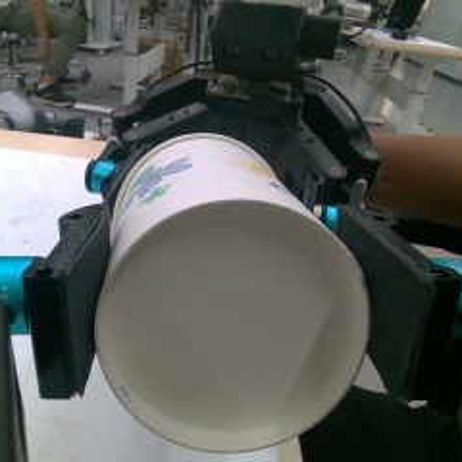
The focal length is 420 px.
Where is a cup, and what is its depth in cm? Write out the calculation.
Position in the image: (230, 326)
Edges: (118, 396), (311, 213)
Size in pixels = √((311 - 118)² + (396 - 213)²) = 266 px
Actual size ≈ 5.3 cm
Distance from the camera = focal length · actual size / size in pixels = 420 · 5.3 / 266 = 8.4 cm
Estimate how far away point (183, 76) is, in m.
0.222
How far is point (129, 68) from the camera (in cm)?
249.8
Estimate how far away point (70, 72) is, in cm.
345.8
